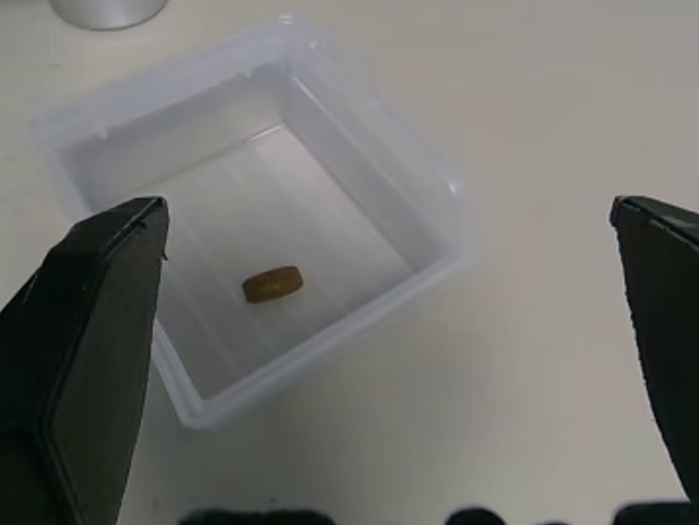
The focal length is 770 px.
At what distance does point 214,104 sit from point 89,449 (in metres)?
0.19

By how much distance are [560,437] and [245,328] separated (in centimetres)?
9.7

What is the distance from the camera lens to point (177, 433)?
217 mm

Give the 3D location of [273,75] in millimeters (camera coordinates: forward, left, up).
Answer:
(275, 28, 68)

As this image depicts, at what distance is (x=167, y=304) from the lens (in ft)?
0.80

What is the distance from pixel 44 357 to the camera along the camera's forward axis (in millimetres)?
85

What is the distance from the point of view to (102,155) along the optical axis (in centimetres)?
25.4

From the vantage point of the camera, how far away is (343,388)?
0.23 meters

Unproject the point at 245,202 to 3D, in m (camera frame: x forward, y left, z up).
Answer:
(0.267, 0.036, 0.021)

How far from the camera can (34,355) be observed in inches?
3.35

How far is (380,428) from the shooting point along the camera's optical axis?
8.74 inches

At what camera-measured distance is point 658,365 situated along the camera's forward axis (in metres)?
0.11

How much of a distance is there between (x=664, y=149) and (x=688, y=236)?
0.684 ft

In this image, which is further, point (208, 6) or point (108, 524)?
point (208, 6)

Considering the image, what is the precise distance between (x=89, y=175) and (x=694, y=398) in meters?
0.21

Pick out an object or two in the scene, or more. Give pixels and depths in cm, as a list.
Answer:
- box [253, 224]: 26.3 cm

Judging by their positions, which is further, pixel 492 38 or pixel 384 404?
pixel 492 38

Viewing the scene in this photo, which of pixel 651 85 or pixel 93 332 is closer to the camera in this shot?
pixel 93 332
